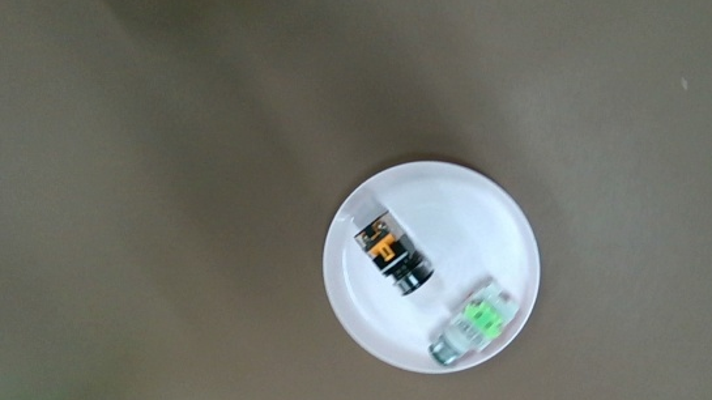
[request] Relative to the photo, should the green-topped switch at pixel x=474, y=320 be pushed down or up so it arrives at the orange switch at pixel x=388, y=255?
[reply] up
[request] Horizontally, relative to the orange switch at pixel x=388, y=255, is the pink plate at pixel x=504, y=228 left or right in the picture?
[reply] right
[request] Compared with 2 centimetres, is the green-topped switch at pixel x=474, y=320 wider?
[reply] yes
[request] quick one: in the image, would the pink plate at pixel x=504, y=228 go down or up to get to the green-topped switch at pixel x=474, y=320?
[reply] down
